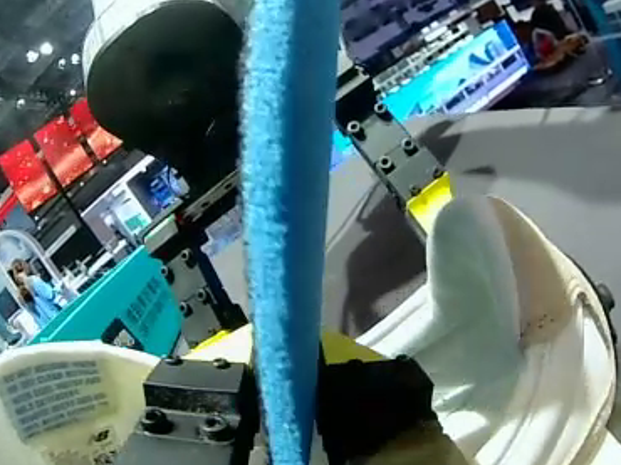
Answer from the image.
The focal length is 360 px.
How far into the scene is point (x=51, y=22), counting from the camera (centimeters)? Approx. 351 centimetres
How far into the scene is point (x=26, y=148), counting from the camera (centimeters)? Approx. 445 centimetres
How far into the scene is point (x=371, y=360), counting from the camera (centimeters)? Approx. 9 centimetres
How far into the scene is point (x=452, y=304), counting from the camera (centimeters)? Approx. 10 centimetres
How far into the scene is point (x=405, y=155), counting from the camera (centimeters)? Approx. 14 centimetres
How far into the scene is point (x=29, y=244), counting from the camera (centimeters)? Approx. 444 centimetres
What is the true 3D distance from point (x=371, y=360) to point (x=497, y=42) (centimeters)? Approx. 302 centimetres
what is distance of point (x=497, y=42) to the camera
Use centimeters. Approx. 225 centimetres
